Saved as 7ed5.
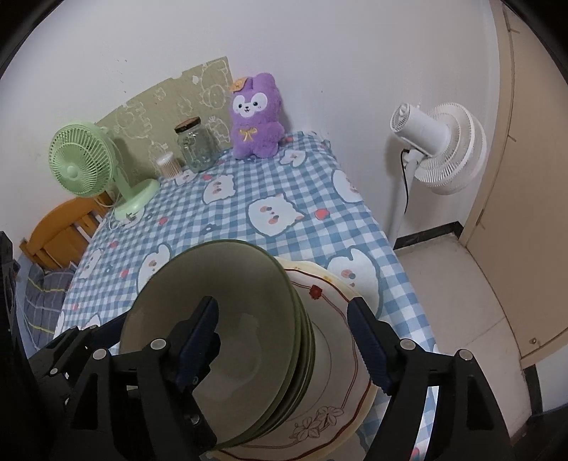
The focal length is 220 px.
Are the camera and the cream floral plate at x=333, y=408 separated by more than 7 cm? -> yes
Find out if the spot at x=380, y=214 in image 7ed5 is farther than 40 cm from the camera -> yes
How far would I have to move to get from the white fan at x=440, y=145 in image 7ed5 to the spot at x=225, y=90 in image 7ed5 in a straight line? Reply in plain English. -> The actual distance between the white fan at x=440, y=145 in image 7ed5 and the spot at x=225, y=90 in image 7ed5 is close to 58.8 cm.
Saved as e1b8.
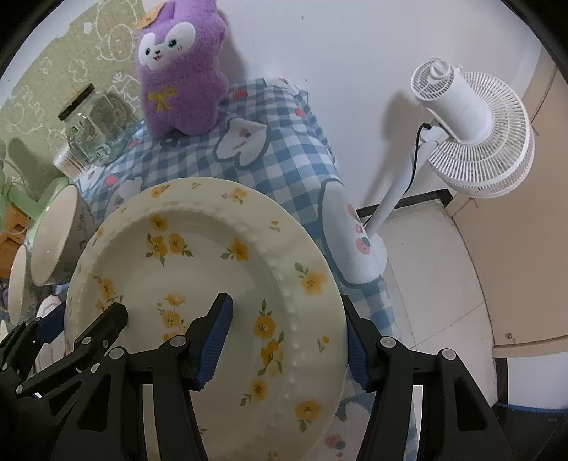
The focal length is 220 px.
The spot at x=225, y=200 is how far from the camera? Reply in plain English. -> The camera sees the spot at x=225, y=200 at a depth of 12.4 cm.
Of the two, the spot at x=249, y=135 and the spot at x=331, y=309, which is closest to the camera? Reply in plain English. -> From the camera's viewpoint, the closer of the spot at x=249, y=135 and the spot at x=331, y=309 is the spot at x=331, y=309.
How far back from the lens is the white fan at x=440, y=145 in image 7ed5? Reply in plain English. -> The camera's distance to the white fan at x=440, y=145 in image 7ed5 comes out to 42.3 cm.
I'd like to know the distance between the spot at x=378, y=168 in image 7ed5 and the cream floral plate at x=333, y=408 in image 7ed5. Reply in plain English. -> The 3D distance between the spot at x=378, y=168 in image 7ed5 and the cream floral plate at x=333, y=408 in image 7ed5 comes to 76.7 cm.
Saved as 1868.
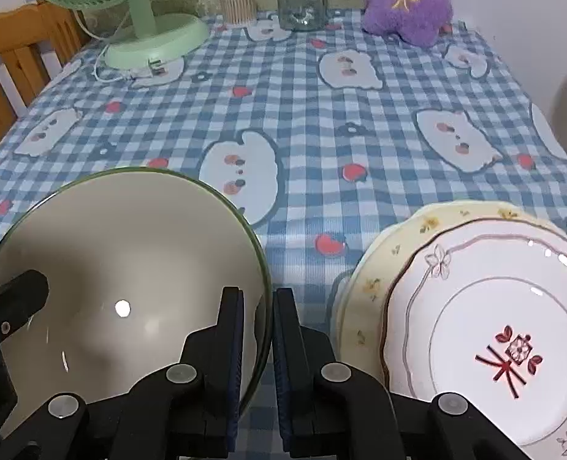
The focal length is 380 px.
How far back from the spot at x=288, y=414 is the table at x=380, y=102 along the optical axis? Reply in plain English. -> How much farther the table at x=380, y=102 is than the spot at x=288, y=414 from the camera: 32.5 cm.
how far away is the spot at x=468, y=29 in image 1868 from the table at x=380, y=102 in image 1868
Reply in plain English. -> The table at x=380, y=102 in image 1868 and the spot at x=468, y=29 in image 1868 are 31.5 cm apart.
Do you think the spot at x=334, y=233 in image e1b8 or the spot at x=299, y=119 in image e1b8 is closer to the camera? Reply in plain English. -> In the comparison between the spot at x=334, y=233 in image e1b8 and the spot at x=299, y=119 in image e1b8, the closer to the camera is the spot at x=334, y=233 in image e1b8.
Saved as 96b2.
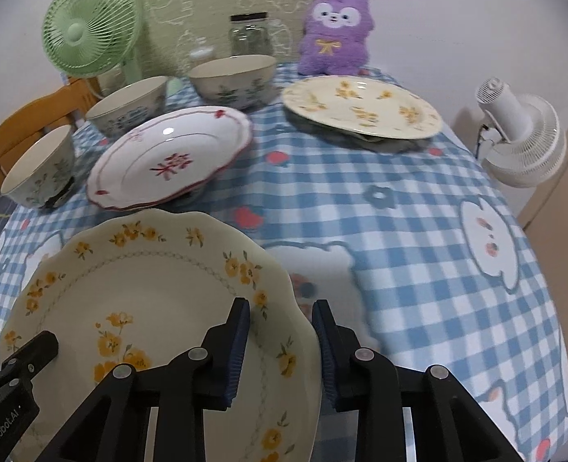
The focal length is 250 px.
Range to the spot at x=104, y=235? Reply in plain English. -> Seen from the camera, the spot at x=104, y=235 lies at a depth of 14.6 cm.
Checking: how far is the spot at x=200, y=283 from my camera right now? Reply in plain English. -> Measured from the camera, the spot at x=200, y=283 is 14.4 cm away.
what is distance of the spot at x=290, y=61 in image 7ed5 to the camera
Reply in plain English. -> The image puts the spot at x=290, y=61 in image 7ed5 at a depth of 42.4 cm.
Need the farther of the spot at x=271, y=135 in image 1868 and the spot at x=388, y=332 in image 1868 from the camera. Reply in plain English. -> For the spot at x=271, y=135 in image 1868 versus the spot at x=388, y=332 in image 1868, the deeper object is the spot at x=271, y=135 in image 1868.
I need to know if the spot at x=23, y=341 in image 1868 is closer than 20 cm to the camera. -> yes
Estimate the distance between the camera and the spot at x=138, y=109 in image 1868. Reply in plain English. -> The spot at x=138, y=109 in image 1868 lies at roughly 41.1 cm from the camera.
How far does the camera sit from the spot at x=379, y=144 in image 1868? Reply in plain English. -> Relative to the camera, the spot at x=379, y=144 in image 1868 sits at a depth of 35.0 cm.
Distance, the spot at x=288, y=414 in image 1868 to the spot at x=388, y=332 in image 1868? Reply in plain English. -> The real-world distance between the spot at x=288, y=414 in image 1868 and the spot at x=388, y=332 in image 1868 is approximately 13.0 cm.
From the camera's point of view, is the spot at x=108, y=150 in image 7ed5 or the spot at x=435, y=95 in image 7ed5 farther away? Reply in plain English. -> Of the two, the spot at x=435, y=95 in image 7ed5 and the spot at x=108, y=150 in image 7ed5, the farther is the spot at x=435, y=95 in image 7ed5.
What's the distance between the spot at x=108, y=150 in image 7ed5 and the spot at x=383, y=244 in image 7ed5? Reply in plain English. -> A straight line from the spot at x=108, y=150 in image 7ed5 to the spot at x=383, y=244 in image 7ed5 would be 56.6 cm long.
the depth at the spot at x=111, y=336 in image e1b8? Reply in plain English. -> The camera is separated from the spot at x=111, y=336 in image e1b8 by 9.4 cm.
